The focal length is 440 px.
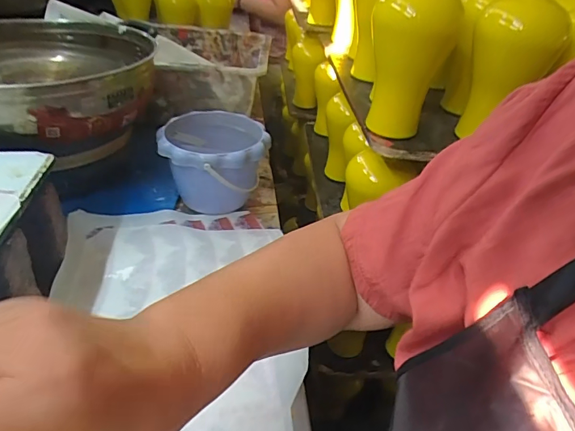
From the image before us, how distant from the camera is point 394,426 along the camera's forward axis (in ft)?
0.918

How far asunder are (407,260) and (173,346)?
0.555 ft

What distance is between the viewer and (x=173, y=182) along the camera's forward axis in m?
0.719

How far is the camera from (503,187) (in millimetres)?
243

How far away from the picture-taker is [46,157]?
0.502 metres

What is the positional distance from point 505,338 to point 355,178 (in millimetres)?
454

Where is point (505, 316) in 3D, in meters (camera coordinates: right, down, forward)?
(0.117, 0.054, 0.234)

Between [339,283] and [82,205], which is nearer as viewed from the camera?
[339,283]

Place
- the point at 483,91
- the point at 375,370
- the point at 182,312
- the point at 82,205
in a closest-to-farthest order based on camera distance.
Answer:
the point at 182,312, the point at 483,91, the point at 82,205, the point at 375,370

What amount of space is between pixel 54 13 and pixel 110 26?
107mm

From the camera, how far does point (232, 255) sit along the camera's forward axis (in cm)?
60.2

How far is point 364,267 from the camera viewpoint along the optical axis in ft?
1.064

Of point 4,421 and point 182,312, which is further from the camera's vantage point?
point 182,312

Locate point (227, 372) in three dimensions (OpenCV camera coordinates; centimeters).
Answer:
(-3.3, 8.6, 23.7)

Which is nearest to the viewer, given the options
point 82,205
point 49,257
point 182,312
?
point 182,312

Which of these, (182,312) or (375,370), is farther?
(375,370)

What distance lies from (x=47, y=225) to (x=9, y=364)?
1.261 ft

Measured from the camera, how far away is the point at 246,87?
2.973 ft

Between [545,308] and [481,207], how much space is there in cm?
6.4

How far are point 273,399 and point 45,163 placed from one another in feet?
1.183

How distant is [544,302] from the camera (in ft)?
0.699

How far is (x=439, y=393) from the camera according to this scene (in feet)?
0.824

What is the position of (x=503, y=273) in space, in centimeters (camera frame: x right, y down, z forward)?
(11.9, 3.2, 24.0)
